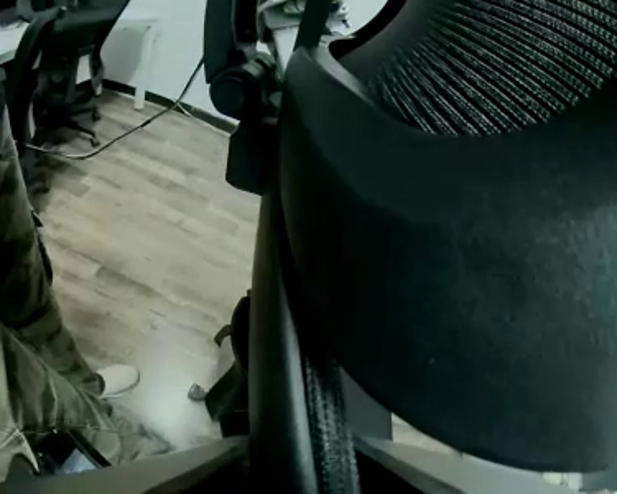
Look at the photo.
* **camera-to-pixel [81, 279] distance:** 0.87 meters.
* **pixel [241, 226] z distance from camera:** 1.46 meters.
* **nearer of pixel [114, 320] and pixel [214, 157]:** Pixel [114, 320].
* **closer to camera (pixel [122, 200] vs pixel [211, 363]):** Pixel [211, 363].
